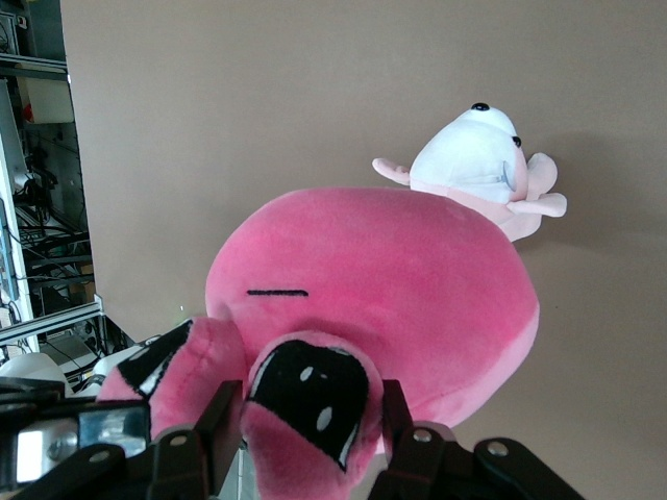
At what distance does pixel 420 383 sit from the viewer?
141 mm

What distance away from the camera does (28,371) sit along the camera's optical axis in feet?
2.52

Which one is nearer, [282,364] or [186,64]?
[282,364]

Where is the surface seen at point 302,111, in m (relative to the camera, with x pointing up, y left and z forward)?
(0.225, 0.054, 0.648)

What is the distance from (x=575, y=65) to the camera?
0.41 meters

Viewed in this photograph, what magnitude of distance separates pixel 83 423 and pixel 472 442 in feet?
1.86

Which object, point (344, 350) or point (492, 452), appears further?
point (344, 350)

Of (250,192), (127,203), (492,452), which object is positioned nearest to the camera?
(492,452)

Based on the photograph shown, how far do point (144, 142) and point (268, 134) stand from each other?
458mm

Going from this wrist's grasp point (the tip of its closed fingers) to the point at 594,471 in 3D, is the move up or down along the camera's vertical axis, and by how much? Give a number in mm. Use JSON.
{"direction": "down", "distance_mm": 205}

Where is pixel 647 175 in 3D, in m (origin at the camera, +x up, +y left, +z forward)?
(0.074, -0.304, 0.390)

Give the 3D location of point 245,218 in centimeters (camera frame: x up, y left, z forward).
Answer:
(6.6, 17.9, 79.9)

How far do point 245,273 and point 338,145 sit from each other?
0.49m

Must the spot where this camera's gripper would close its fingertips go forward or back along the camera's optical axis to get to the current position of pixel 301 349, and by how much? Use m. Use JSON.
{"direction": "back", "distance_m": 0.028}

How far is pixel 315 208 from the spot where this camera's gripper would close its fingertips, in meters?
0.08

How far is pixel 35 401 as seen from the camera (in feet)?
0.48

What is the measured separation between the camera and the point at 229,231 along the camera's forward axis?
0.84 metres

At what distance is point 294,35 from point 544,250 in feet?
1.59

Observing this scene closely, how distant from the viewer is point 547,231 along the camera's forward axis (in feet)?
1.50

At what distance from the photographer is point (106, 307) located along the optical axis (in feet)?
4.62

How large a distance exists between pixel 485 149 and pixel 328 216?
226mm

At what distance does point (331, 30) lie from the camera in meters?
0.58

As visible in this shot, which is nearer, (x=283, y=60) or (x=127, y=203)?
(x=283, y=60)

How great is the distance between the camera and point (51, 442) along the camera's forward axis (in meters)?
0.14

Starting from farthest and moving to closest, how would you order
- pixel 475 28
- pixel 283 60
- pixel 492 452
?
1. pixel 283 60
2. pixel 475 28
3. pixel 492 452

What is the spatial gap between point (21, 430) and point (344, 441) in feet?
0.37

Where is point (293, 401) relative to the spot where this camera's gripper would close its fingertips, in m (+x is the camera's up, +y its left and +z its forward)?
(0.013, 0.003, -0.038)
